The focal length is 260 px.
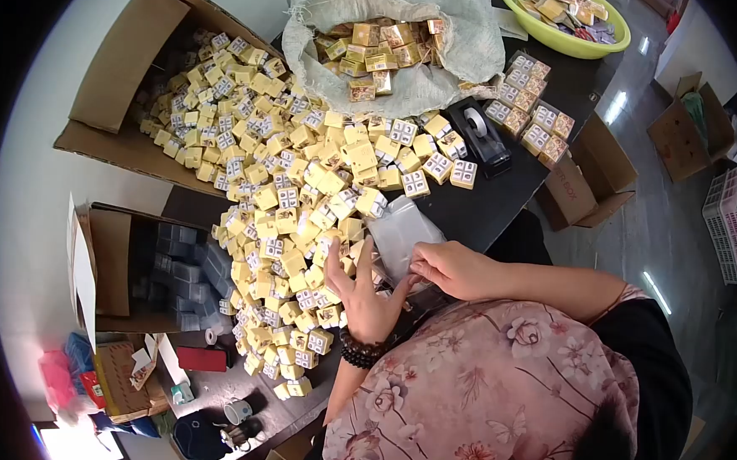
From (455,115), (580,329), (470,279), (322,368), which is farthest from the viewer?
(322,368)

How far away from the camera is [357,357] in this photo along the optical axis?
1.087 feet

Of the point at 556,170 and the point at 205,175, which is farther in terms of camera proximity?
the point at 556,170

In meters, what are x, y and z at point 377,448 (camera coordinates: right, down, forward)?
(0.004, 0.208, 0.179)

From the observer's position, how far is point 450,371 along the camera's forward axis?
0.223 meters

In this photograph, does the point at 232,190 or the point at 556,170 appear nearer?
the point at 232,190

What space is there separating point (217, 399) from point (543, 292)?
107.9 centimetres

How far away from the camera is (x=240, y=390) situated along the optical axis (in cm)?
64.6

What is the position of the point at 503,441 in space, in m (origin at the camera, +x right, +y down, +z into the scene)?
(0.109, 0.175, 0.136)

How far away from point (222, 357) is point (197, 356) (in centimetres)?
9.7

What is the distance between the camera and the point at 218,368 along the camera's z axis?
2.060ft

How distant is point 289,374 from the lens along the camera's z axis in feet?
1.706

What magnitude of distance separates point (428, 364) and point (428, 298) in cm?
23.0

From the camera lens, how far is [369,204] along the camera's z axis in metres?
0.453

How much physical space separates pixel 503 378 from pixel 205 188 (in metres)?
0.690

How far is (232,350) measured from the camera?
671 mm

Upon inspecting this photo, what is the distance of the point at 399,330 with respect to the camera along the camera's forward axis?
0.479m

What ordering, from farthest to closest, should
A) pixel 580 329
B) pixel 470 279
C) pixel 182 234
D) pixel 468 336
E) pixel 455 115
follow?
pixel 182 234 > pixel 455 115 > pixel 470 279 > pixel 468 336 > pixel 580 329

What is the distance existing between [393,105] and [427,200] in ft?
0.668

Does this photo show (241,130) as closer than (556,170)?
Yes

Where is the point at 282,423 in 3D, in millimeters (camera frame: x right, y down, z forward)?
(-267, 561, 567)

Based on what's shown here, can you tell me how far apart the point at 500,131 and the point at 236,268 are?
65.8 centimetres

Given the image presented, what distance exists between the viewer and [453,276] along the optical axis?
290mm
